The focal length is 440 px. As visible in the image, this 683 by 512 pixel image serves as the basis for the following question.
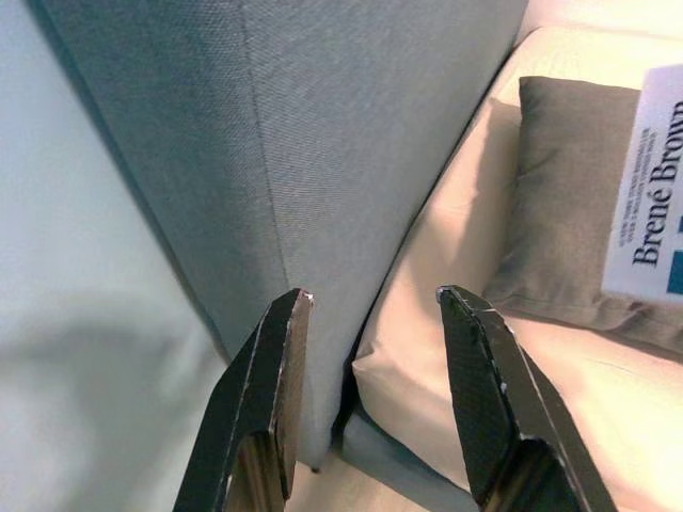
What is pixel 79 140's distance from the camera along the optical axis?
0.218 m

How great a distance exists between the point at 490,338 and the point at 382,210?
301 mm

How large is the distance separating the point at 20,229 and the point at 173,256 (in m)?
0.123

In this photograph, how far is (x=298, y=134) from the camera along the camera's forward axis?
19.8cm

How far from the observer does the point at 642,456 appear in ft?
1.252

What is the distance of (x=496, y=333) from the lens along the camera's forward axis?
8.3 cm

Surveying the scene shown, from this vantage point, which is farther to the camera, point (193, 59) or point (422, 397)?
point (422, 397)

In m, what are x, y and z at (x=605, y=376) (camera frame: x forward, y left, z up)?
(0.422, -0.257, -0.117)

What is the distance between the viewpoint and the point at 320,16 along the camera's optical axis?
176mm

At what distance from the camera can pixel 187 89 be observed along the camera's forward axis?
0.503ft

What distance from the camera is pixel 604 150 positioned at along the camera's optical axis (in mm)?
470

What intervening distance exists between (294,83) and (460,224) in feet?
1.346

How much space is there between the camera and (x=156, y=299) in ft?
1.077

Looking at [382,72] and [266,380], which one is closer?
[266,380]

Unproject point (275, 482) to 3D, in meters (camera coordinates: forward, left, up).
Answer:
(0.075, 0.012, -0.039)

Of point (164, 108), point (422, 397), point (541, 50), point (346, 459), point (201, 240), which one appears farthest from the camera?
point (541, 50)

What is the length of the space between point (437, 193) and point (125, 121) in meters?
0.450

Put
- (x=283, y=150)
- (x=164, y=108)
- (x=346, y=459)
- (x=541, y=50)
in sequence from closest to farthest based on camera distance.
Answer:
(x=164, y=108) → (x=283, y=150) → (x=346, y=459) → (x=541, y=50)

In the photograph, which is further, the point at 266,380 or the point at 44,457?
the point at 44,457

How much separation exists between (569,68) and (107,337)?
874mm

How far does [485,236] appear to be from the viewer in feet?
1.739

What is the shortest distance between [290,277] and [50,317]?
13.6cm

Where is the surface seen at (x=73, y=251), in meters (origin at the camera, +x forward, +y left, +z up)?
(0.241, 0.150, 0.003)
